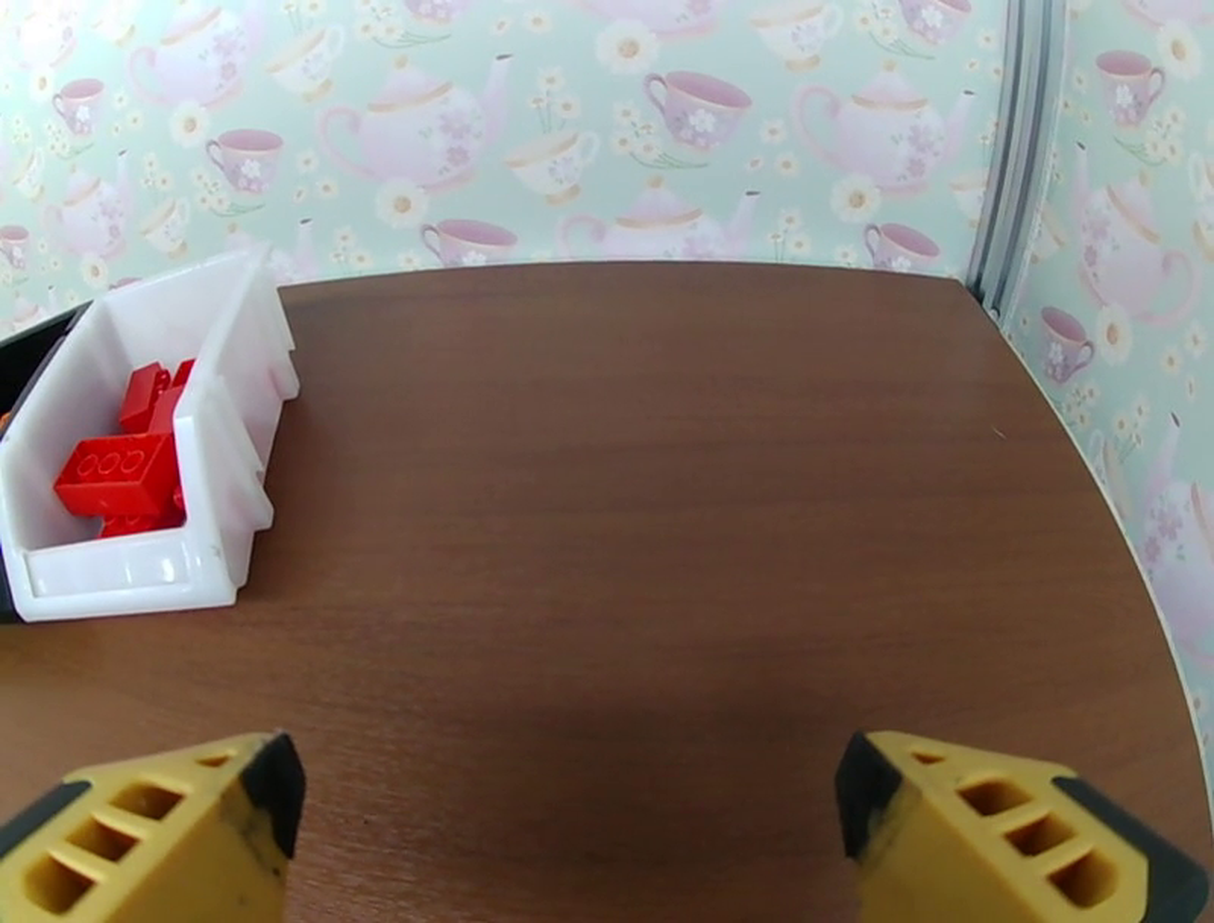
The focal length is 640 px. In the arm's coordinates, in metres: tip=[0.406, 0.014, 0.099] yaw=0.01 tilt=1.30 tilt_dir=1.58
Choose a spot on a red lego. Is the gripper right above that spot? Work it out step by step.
Red lego: pixel (116, 475)
Spot straight below the gripper: (597, 875)
Offset right in the image ≈ -0.204 m
Offset up in the image ≈ 0.124 m
Image right, in the arm's axes = (cos(yaw), sin(yaw)) = (cos(0.01), sin(0.01)) = (1.000, 0.010)
Image up, in the arm's axes = (-sin(yaw), cos(yaw)) = (-0.010, 1.000)
Move = offset right × image right + offset up × image up = -0.204 × (1.000, 0.010) + 0.124 × (-0.010, 1.000) = (-0.205, 0.122) m
Goal = tip + move = (0.406, 0.014) + (-0.205, 0.122) = (0.201, 0.136) m
Distance to move = √((-0.205)² + 0.122²) = 0.239 m
Lined up (within 0.02 m)? 0.239 ≥ 0.02, so no
